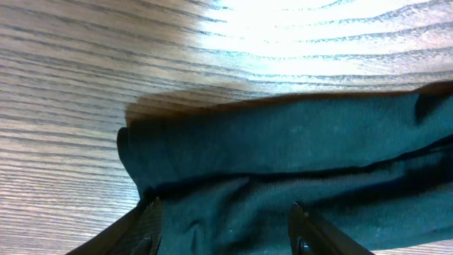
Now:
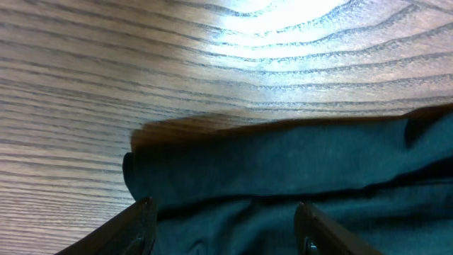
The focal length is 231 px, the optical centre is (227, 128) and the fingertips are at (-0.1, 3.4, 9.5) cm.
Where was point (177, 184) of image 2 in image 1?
[174, 161]
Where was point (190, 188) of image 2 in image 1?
[187, 165]
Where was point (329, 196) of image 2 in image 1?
[331, 173]
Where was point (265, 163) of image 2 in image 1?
[266, 139]
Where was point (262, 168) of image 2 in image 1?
[264, 145]
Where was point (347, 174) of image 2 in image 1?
[352, 151]
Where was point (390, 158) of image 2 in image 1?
[398, 134]
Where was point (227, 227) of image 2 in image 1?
[225, 205]
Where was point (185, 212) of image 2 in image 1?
[181, 190]
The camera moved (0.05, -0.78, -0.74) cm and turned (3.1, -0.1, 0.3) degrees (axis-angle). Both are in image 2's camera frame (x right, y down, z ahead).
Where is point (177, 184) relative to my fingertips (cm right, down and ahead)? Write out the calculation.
Same point in image 1: (174, 161)
Lens distortion: small
Corrected for the turn = (174, 161) rotated by (-3.1, 0.1, -0.3) degrees = (174, 174)
Shift in y = 174 - 184 = -10 px
Pixels from centre = 174 - 128 = 46 px
Depth = (focal length * move down - pixels from centre * move ahead) / shift = (231 * (-0.78) - 46 * (-0.74)) / (-10) = (-180.18 - (-34.04)) / (-10) = -146.14 / (-10) = 14.6 cm
Right of the camera = (x - centre x) * depth / focal length = (177 - 227) * 14.6 / 231 = -3.2 cm
Down from the camera = (y - centre y) * depth / focal length = (184 - 128) * 14.6 / 231 = 3.5 cm
From the fingertips = (right, down, depth) - fingertips = (-3.2, 3.5, 14.6) - (-0.1, 3.4, 9.5) = (-3.1, 0.1, 5.1) cm
Would closing now pinch that exact spot? no
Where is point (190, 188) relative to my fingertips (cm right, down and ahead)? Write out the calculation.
Same point in image 1: (187, 165)
Lens distortion: small
Corrected for the turn = (187, 165) rotated by (-3.1, 0.1, -0.3) degrees = (187, 178)
Shift in y = 178 - 188 = -10 px
Pixels from centre = 178 - 128 = 50 px
Depth = (focal length * move down - pixels from centre * move ahead) / shift = (231 * (-0.78) - 50 * (-0.74)) / (-10) = (-180.18 - (-37)) / (-10) = -143.18 / (-10) = 14.3 cm
Right of the camera = (x - centre x) * depth / focal length = (190 - 227) * 14.3 / 231 = -2.3 cm
Down from the camera = (y - centre y) * depth / focal length = (188 - 128) * 14.3 / 231 = 3.7 cm
From the fingertips = (right, down, depth) - fingertips = (-2.3, 3.7, 14.3) - (-0.1, 3.4, 9.5) = (-2.2, 0.3, 4.8) cm
Would closing now pinch that exact spot? no
